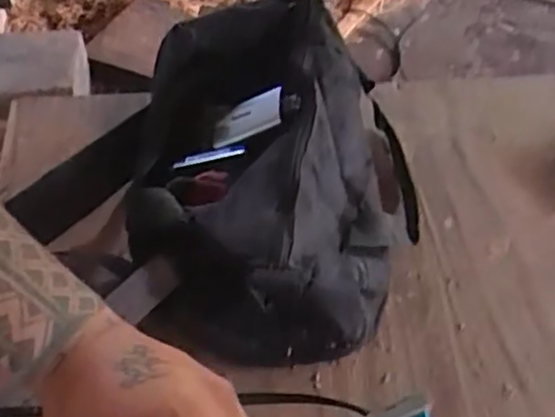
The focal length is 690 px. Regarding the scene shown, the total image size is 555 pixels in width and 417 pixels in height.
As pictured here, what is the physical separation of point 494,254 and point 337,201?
0.543 ft

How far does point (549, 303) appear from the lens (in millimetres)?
628

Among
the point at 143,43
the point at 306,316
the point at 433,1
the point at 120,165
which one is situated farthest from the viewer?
the point at 433,1

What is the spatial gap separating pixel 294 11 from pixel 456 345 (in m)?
0.350

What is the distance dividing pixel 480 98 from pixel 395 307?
0.927ft

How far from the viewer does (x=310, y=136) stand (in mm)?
592

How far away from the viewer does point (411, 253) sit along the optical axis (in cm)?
64.1

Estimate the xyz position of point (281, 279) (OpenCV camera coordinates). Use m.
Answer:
(0.003, 0.052, 0.508)

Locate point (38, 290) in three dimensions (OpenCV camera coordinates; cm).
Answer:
(-12.0, 4.1, 34.9)

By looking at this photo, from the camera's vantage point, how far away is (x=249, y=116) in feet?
2.168

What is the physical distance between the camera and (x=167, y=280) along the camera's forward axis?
24.59 inches

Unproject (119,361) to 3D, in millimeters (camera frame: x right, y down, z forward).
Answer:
(-78, 76, 345)

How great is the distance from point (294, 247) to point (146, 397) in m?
0.221

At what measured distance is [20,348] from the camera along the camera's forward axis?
343 mm

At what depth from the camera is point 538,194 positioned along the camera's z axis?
0.704 meters

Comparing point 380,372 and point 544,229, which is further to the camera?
point 544,229

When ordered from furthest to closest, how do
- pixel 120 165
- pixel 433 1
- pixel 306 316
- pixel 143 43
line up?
pixel 433 1
pixel 143 43
pixel 120 165
pixel 306 316

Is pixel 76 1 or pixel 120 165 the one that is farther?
pixel 76 1

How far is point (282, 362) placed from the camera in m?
0.568

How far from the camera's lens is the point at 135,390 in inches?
13.08

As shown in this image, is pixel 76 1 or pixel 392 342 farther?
pixel 76 1

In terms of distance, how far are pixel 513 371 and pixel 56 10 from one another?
1.639 meters

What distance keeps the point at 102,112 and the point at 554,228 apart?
1.537 feet
